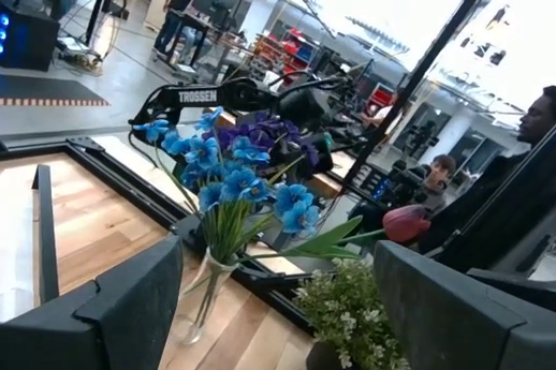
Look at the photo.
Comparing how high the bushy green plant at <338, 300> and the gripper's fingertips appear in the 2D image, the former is lower.
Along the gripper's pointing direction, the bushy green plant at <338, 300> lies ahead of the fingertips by 32cm.
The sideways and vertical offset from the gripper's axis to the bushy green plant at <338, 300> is 11cm right and 26cm down.
